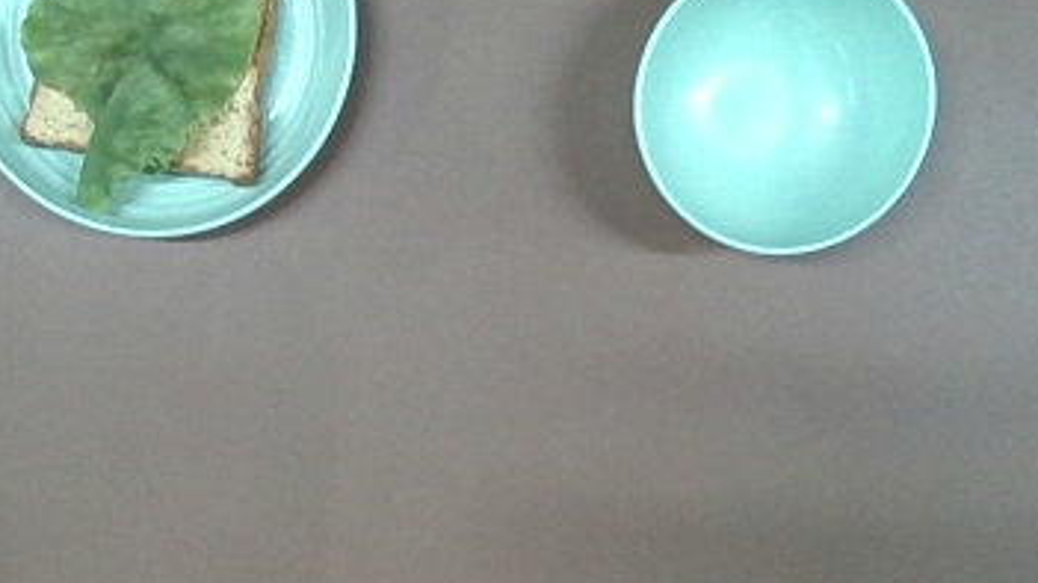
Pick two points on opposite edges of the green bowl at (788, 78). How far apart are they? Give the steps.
Real size: about 13.5 cm
Edges: (634, 102), (935, 102)
Size in pixels = 935 - 634 = 301 px
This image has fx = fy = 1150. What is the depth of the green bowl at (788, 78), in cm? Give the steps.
Depth = focal length * real size / size in pixels = 1150 * 13.5 / 301 = 51.6 cm
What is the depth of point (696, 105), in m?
0.55
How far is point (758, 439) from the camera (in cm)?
58.7
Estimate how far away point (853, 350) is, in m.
0.58
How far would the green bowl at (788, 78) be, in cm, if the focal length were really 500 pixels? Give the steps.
Depth = focal length * real size / size in pixels = 500 * 13.5 / 301 = 22.4 cm
